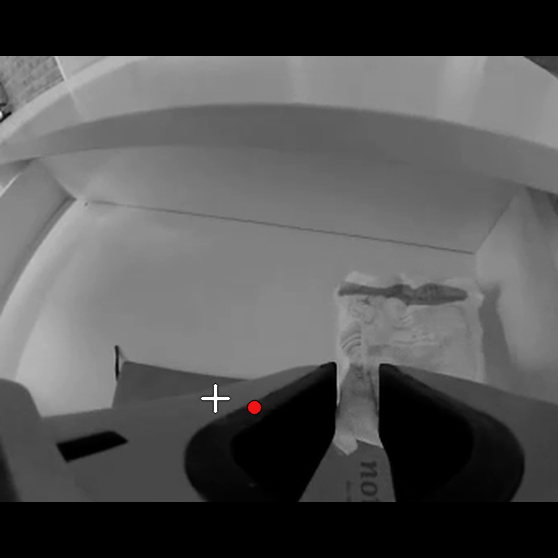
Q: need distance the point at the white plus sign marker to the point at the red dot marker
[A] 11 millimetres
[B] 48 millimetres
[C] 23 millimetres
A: [A] 11 millimetres
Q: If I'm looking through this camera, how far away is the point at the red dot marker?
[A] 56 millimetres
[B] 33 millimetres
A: [A] 56 millimetres
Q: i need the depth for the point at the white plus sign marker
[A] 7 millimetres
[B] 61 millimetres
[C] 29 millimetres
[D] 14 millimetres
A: [B] 61 millimetres
